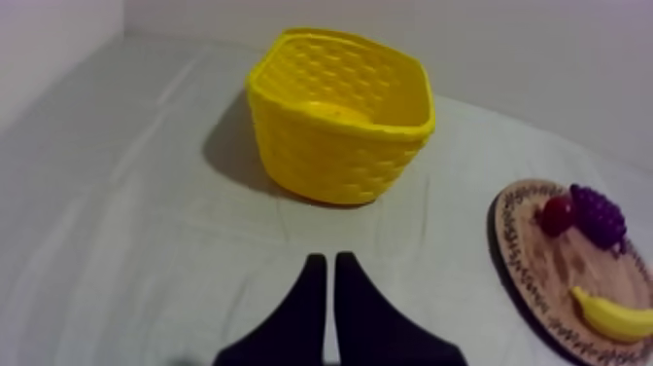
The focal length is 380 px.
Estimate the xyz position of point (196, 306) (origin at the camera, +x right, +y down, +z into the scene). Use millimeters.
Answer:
(-105, 97, 282)

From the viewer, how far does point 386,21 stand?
1.996 feet

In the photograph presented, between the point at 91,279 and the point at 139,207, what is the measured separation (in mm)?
95

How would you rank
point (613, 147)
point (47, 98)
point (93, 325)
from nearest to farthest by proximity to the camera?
1. point (93, 325)
2. point (47, 98)
3. point (613, 147)

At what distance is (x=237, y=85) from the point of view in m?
0.550

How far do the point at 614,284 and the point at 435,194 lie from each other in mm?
307

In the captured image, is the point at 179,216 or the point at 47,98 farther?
the point at 47,98

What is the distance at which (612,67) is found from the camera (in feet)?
1.949

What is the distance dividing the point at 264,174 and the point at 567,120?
0.655 m

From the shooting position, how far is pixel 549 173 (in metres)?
0.577

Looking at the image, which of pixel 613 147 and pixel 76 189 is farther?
pixel 613 147

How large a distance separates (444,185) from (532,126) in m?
0.375

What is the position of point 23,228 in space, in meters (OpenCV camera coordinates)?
(-0.301, 0.042, 0.282)

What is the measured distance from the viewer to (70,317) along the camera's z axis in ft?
0.782

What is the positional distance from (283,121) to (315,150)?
0.040 m

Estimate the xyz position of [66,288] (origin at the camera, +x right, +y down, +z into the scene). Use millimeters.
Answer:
(-221, 87, 255)

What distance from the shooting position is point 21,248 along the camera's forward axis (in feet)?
0.872

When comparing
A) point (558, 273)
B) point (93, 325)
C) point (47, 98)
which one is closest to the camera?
point (93, 325)

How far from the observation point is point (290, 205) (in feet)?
1.291

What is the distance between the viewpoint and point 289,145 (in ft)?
1.139

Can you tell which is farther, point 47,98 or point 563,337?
point 47,98

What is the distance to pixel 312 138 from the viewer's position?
13.06 inches

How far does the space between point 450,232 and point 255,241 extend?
223mm
